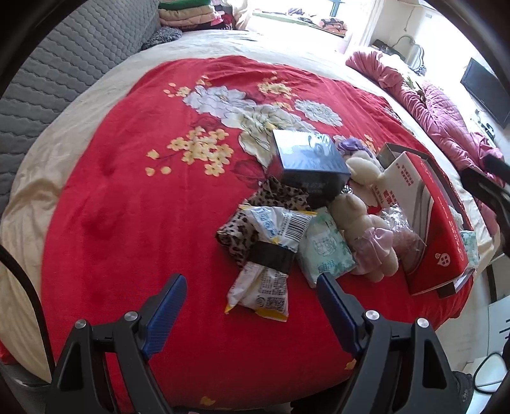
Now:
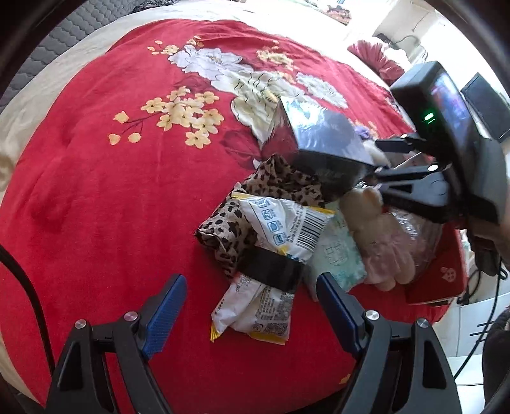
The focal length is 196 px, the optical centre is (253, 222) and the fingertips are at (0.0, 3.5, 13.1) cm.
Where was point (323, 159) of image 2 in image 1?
[307, 175]
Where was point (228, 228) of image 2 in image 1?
[237, 229]
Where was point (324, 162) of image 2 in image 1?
[309, 177]
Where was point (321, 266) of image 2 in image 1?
[312, 257]
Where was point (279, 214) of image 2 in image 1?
[272, 216]
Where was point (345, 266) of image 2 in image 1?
[333, 256]
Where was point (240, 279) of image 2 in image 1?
[247, 265]
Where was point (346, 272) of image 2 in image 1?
[335, 261]
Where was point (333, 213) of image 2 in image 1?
[315, 214]
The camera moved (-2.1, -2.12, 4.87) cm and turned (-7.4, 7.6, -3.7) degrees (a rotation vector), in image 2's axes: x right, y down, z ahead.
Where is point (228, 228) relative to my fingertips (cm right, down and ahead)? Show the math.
In image 1: (237, 229)
Lens distortion: small
Without the rotation = (237, 229) rotated by (7.4, -7.6, 3.7) degrees = (211, 202)
Parallax in y = 202 - 228 = -26 px
Pixels from centre = 202 - 222 = -20 px
Depth = (focal length · move down - pixels from centre · move ahead) / parallax = (196 · (-2.12) - (-20) · 4.87) / (-26) = (-415.52 - (-97.4)) / (-26) = -318.12 / (-26) = 12.2 cm
Right of the camera = (x - centre x) · depth / focal length = (228 - 253) · 12.2 / 196 = -1.6 cm
Down from the camera = (y - centre y) · depth / focal length = (228 - 222) · 12.2 / 196 = 0.4 cm
From the fingertips = (right, down, depth) - fingertips = (-1.6, 0.4, 12.2) - (0.0, 3.5, 13.1) = (-1.6, -3.1, -0.9) cm
Is that point where the fingertips would close? no
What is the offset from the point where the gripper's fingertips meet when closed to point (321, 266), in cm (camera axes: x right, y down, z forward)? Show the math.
In image 1: (312, 257)
Lens distortion: small
Without the rotation = (312, 257) rotated by (7.4, -7.6, 3.7) degrees = (282, 233)
Parallax in x = 282 - 321 = -39 px
Pixels from centre = 282 - 253 = 29 px
Depth = (focal length · move right - pixels from centre · move ahead) / parallax = (196 · (-2.1) - 29 · 4.87) / (-39) = (-411.6 - 141.23) / (-39) = -552.83 / (-39) = 14.2 cm
Right of the camera ≈ 5.2 cm
Down from the camera ≈ 3.4 cm
From the fingertips = (right, down, depth) - fingertips = (5.2, 3.4, 14.2) - (0.0, 3.5, 13.1) = (5.2, -0.1, 1.1) cm
Is that point where the fingertips would close? no
